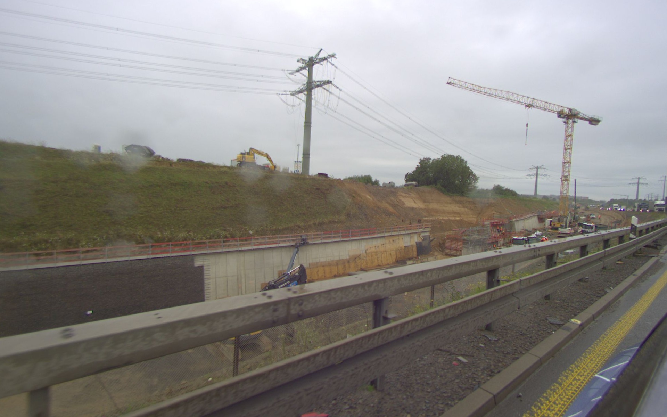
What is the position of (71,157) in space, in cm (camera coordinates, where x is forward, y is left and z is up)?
(4648, 3477, 606)

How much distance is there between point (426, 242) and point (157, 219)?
46.0m

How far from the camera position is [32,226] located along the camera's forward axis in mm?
33422

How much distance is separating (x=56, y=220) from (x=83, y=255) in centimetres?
547

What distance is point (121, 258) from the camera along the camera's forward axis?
32.8 meters

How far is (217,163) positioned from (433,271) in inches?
1567

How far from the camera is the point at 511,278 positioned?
22.4m

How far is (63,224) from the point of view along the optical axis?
35056 millimetres

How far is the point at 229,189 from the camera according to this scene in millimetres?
51544

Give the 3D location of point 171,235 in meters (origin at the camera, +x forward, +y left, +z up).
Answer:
(38.96, 17.83, -3.40)

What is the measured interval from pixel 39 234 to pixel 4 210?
4695 mm

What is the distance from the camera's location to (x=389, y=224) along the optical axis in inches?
2487

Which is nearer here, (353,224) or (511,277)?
(511,277)

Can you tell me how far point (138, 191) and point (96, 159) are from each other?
11.3 metres

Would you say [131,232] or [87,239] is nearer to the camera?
[87,239]

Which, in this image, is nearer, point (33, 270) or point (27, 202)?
point (33, 270)

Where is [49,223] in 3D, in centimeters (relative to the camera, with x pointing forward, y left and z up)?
(3456, 2799, -180)

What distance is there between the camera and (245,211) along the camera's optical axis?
49.0 m

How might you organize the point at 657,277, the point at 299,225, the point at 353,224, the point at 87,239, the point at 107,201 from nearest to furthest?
the point at 657,277 → the point at 87,239 → the point at 107,201 → the point at 299,225 → the point at 353,224

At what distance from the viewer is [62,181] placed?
39.8m

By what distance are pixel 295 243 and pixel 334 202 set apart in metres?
18.0

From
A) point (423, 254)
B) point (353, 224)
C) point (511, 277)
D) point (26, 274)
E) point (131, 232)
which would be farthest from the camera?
point (423, 254)

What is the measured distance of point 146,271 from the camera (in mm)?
34059
